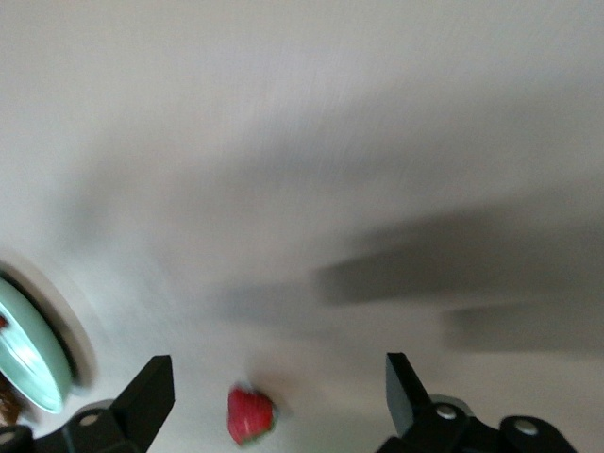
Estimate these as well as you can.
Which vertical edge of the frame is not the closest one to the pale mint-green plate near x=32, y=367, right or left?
right
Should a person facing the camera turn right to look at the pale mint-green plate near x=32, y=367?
yes
